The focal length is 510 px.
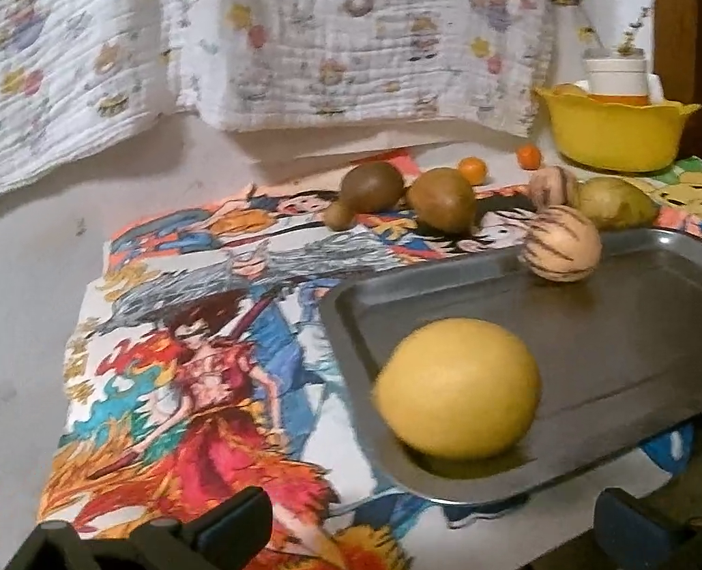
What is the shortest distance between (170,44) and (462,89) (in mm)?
363

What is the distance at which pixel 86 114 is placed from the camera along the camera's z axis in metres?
0.477

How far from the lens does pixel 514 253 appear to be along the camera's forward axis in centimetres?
35.5

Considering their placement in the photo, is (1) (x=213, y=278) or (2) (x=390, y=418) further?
(1) (x=213, y=278)

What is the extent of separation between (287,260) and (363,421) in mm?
231

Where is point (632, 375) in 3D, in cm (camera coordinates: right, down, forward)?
(14.6, 4.4, 23.2)

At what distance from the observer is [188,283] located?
1.287ft

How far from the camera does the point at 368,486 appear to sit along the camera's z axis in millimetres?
194

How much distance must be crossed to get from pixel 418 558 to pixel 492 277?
9.00 inches

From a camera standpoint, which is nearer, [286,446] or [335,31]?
[286,446]

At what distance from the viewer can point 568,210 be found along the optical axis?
0.318 m

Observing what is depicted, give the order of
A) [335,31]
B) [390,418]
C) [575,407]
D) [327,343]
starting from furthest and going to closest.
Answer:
[335,31], [327,343], [575,407], [390,418]

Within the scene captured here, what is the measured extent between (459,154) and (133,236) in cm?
43.3

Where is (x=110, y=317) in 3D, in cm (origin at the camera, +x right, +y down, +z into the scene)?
(-18.1, 1.7, 34.8)

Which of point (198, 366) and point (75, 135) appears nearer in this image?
point (198, 366)

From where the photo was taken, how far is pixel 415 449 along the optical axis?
0.185 metres

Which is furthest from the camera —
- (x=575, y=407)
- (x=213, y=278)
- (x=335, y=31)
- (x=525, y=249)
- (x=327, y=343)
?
(x=335, y=31)

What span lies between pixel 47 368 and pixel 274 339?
46.2 cm

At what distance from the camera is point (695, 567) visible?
2.39 inches

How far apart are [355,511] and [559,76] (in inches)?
27.81

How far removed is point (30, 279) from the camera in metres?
0.543

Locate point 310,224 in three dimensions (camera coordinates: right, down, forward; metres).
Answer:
(-0.041, -0.061, 0.505)

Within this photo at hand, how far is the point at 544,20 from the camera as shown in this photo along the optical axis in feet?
1.947
